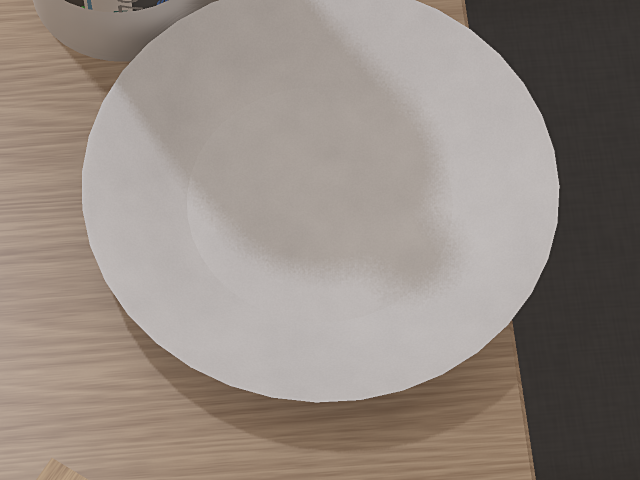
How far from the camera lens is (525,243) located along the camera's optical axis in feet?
2.445

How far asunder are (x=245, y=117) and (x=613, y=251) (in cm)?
97.6

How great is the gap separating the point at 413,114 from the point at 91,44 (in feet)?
0.486

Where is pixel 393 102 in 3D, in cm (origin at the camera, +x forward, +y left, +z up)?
(79.2, -3.3, 6.2)

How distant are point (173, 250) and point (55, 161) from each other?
2.84 inches

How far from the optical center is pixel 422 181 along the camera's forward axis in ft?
2.543

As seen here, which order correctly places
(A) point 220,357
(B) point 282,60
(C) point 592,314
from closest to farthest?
(A) point 220,357 → (B) point 282,60 → (C) point 592,314

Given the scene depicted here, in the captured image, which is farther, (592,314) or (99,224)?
(592,314)

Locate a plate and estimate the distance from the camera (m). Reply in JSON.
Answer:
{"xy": [320, 194], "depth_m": 0.771}

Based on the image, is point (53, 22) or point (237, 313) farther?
point (53, 22)

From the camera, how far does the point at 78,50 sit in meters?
0.803

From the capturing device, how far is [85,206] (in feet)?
2.438

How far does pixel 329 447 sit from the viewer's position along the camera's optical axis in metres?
0.723

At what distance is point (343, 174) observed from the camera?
2.544 feet

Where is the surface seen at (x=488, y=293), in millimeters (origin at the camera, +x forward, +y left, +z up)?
(737, -70, -22)

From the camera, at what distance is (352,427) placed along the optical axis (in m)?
0.727

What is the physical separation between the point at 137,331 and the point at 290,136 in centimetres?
11.3

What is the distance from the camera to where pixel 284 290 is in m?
0.750
